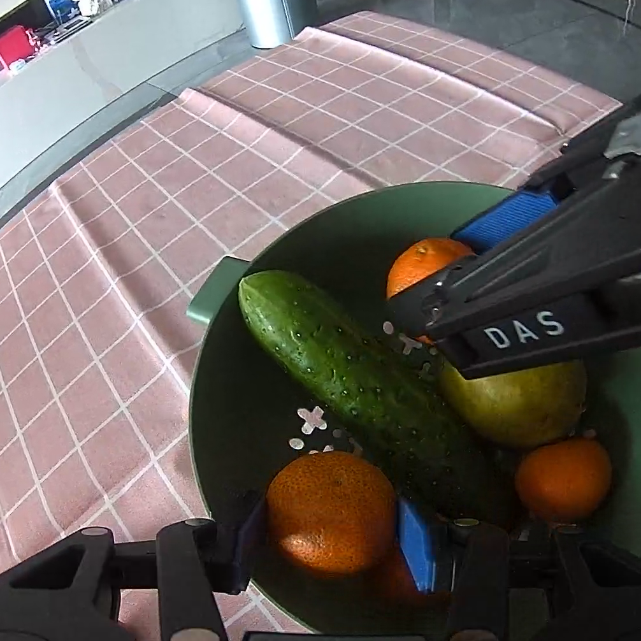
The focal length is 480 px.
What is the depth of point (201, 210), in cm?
33.6
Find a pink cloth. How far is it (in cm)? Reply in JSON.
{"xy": [23, 414], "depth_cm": 28.3}
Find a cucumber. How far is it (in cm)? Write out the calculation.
Location: (413, 437)
Edges: (348, 428), (411, 369)
Span in pixels = √((411 − 348)² + (428 − 369)²) = 86 px
Real span ≈ 3.5 cm
Distance from the camera = focal length × real span / span in pixels = 480 × 3.5 / 86 = 19.5 cm
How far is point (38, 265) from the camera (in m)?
0.347
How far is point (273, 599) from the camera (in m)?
0.131
